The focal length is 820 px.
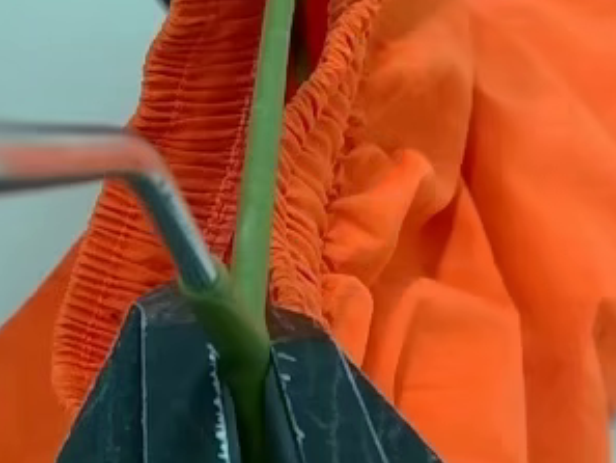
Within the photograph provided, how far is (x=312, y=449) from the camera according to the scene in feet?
0.212

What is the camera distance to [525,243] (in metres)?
0.242

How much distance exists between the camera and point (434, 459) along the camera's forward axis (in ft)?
0.225

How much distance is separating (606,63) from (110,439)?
0.908 ft

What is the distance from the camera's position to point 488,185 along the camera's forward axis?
0.830 ft

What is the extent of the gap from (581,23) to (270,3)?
0.219 metres

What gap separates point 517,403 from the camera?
19.0 centimetres

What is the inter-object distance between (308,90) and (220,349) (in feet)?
0.190

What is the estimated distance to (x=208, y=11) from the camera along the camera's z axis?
0.131m

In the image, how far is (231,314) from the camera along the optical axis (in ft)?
0.246

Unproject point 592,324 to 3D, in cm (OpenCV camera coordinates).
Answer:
(7.2, 2.4, 22.7)

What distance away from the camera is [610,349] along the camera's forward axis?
232 millimetres

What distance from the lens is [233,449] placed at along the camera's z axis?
6.4cm

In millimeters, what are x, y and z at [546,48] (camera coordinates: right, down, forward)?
(80, -62, 300)

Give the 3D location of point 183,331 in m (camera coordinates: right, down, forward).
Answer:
(-0.012, 0.009, 0.076)

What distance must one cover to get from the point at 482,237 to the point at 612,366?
1.87 inches
